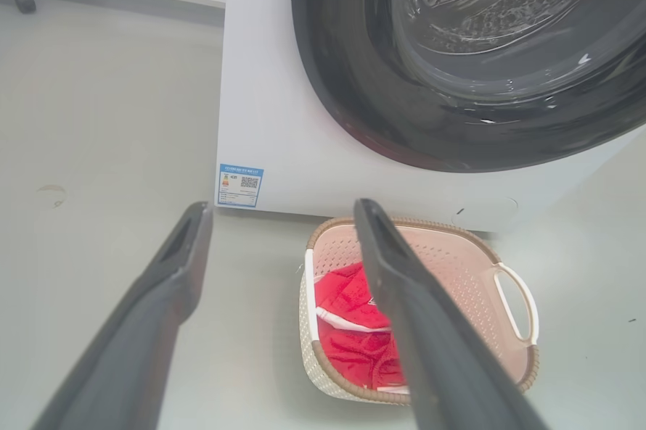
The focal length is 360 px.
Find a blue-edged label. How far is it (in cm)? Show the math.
Position in the image: (239, 178)
Edge pixels: (218, 184), (259, 188)
Apparent size = sqrt((259 - 218)^2 + (188 - 184)^2) = 41 px
Real size: about 6.7 cm
Depth = focal length * real size / apparent size = 360 * 6.7 / 41 = 58.8 cm
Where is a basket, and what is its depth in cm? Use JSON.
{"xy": [461, 262], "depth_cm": 57.3}
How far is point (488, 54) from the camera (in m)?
0.41
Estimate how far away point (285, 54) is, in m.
0.40
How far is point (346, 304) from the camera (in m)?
0.54
